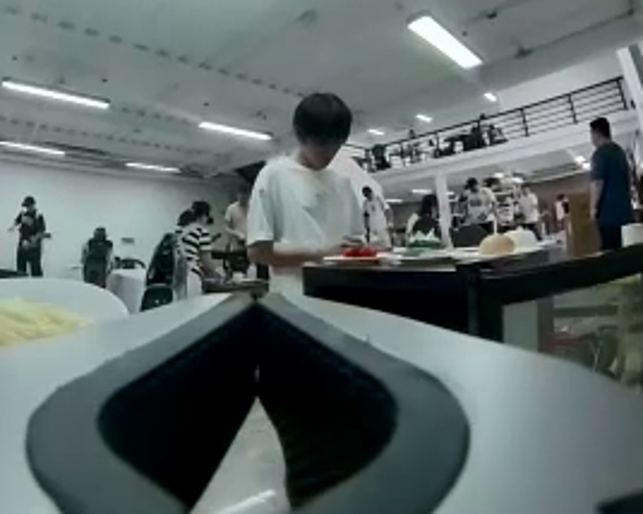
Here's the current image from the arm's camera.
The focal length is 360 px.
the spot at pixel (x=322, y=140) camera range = 107 centimetres
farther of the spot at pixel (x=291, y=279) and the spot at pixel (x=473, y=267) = the spot at pixel (x=291, y=279)
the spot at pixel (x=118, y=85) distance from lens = 333 centimetres
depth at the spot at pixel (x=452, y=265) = 55 centimetres
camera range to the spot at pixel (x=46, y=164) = 423 centimetres
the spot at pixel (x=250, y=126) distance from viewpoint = 470 centimetres
